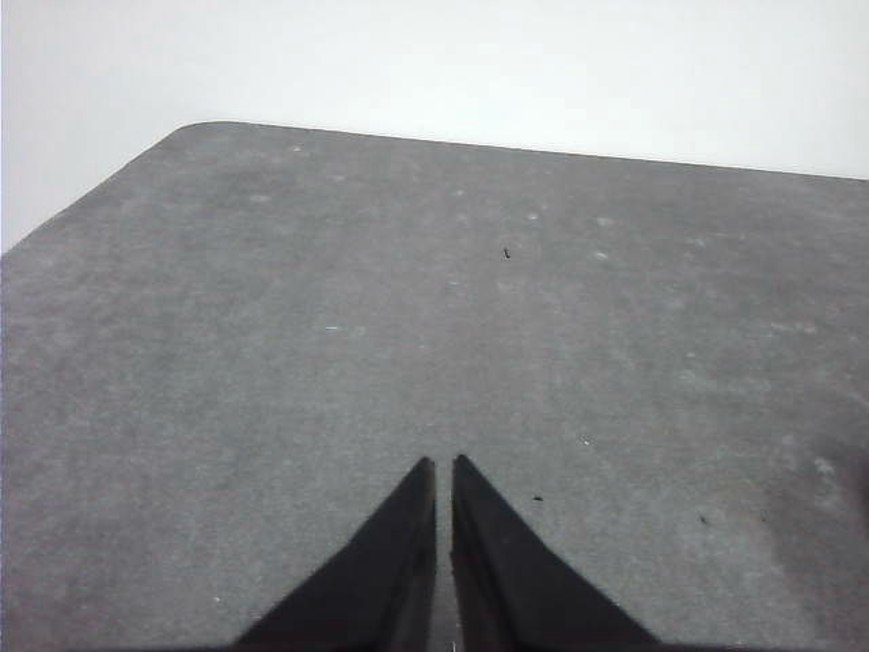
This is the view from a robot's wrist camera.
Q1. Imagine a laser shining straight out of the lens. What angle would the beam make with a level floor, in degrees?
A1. 33

